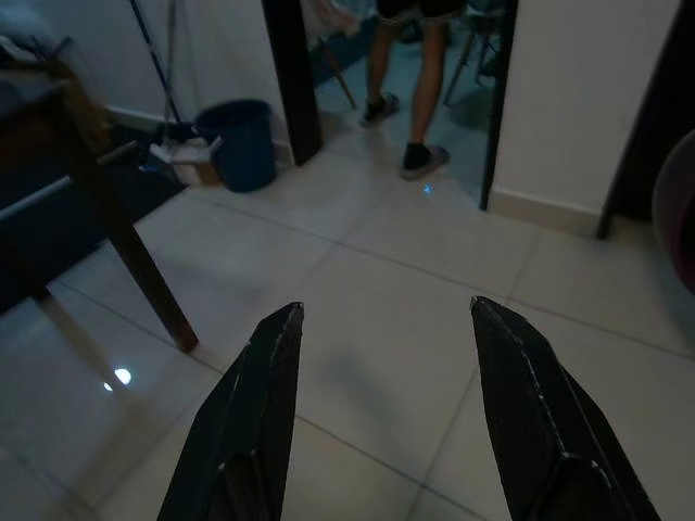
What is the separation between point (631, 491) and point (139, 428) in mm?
1092

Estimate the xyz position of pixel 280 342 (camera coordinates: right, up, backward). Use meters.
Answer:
(-0.014, -0.016, -0.087)

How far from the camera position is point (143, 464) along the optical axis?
91.2cm

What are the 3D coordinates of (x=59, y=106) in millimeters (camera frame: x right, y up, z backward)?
(-466, 247, -710)

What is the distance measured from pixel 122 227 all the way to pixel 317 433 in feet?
1.886

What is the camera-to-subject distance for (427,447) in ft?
2.926

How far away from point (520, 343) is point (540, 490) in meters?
0.024

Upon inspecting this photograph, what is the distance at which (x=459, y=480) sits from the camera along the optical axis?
2.787ft

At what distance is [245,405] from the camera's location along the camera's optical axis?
0.073 m

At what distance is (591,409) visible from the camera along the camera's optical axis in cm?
7.4

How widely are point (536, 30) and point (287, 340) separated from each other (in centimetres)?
121.2

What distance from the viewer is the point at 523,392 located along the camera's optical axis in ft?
0.261

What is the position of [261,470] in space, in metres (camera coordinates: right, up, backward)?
(-0.014, -0.033, -0.069)

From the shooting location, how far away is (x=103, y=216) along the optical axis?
84.9 cm

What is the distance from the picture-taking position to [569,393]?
74 millimetres

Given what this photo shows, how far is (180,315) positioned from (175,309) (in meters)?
0.024

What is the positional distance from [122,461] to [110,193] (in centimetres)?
55.1

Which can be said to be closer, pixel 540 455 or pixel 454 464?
pixel 540 455

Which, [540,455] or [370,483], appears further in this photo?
[370,483]

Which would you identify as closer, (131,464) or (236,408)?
(236,408)

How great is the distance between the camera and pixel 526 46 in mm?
1094
